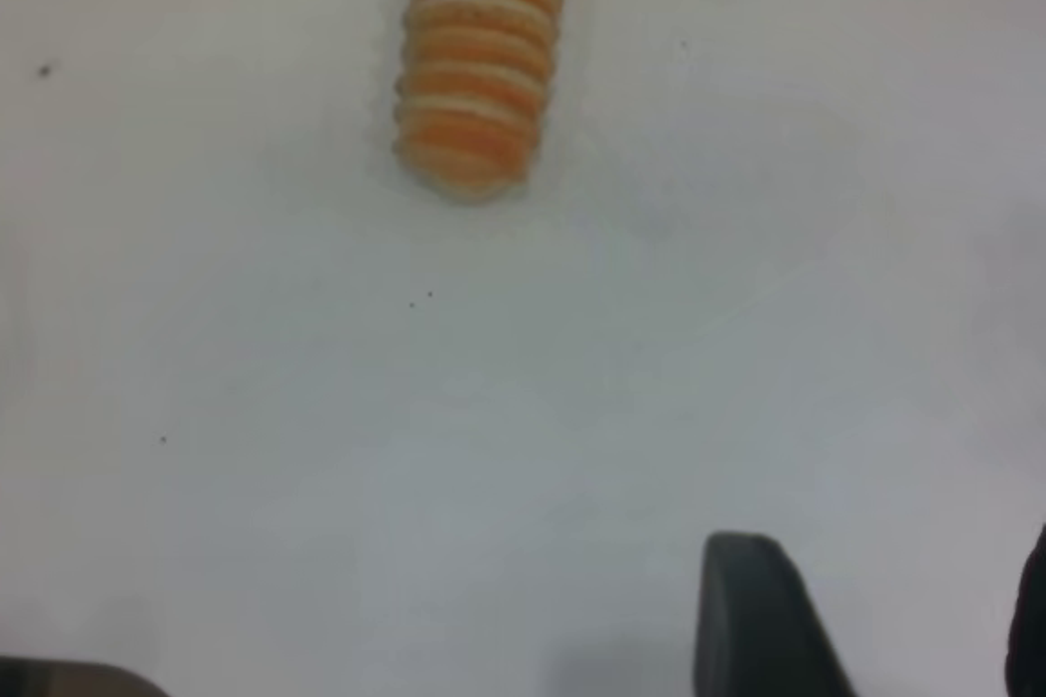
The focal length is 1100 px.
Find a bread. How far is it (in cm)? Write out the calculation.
Pixel: (481, 18)
Edges: (408, 35), (553, 53)
Span in pixels = √((553 - 408)² + (53 - 35)²) = 146 px
Real span ≈ 5.9 cm
Distance = focal length × real span / span in pixels = 1100 × 5.9 / 146 = 44.5 cm
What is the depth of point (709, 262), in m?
0.450
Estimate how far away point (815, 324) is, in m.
0.442
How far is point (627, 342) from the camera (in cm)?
44.1
